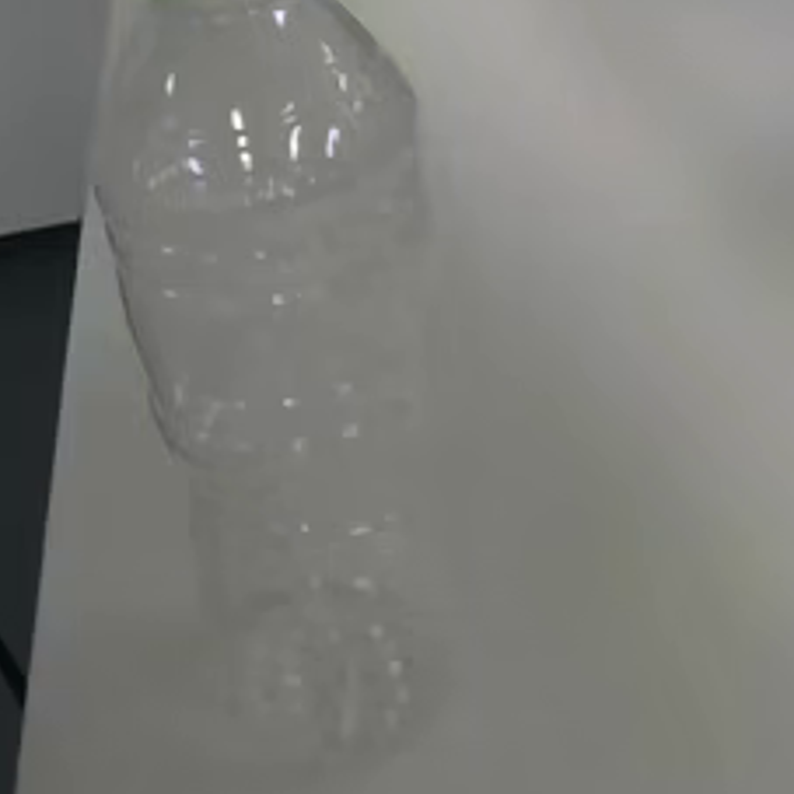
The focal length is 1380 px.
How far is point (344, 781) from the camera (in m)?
0.32
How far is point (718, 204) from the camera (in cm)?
51.7
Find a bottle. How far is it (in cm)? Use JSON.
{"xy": [253, 180], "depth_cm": 24.2}
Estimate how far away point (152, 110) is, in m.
0.24
